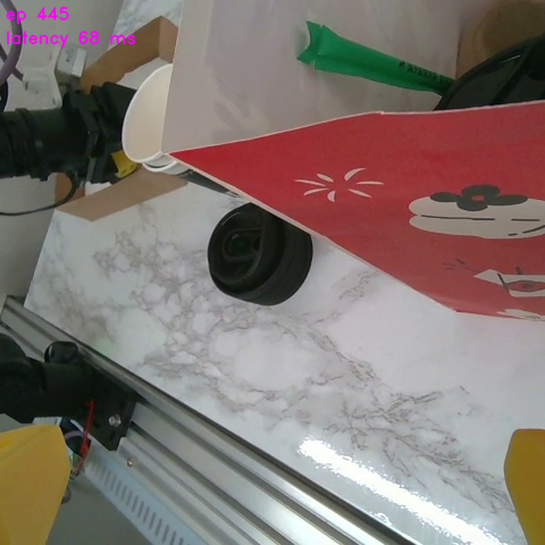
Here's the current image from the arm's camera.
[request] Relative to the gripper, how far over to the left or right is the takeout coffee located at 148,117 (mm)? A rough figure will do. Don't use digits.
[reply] One hundred twenty-one millimetres to the left.
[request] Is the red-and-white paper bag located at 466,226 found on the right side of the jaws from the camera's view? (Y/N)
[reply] Y.
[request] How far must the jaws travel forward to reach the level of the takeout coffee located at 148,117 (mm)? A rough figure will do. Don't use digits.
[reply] Three hundred thirty-five millimetres.
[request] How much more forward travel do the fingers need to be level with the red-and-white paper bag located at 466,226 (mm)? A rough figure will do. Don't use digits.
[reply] Fifty-one millimetres.
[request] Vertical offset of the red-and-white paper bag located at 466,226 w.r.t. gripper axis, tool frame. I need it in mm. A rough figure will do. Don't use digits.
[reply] Thirty-two millimetres up.
